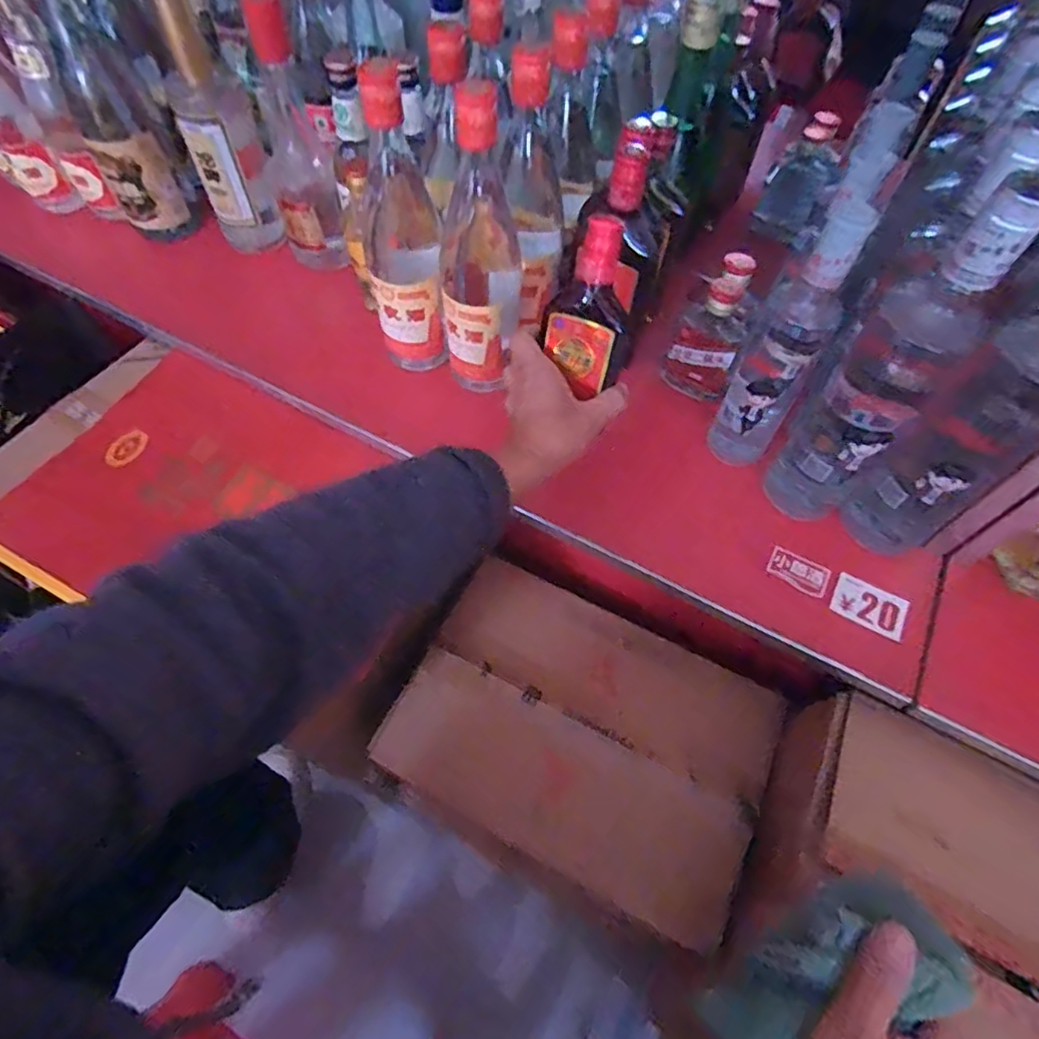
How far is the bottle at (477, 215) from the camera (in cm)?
50.7
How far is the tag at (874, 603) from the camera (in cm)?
49.5
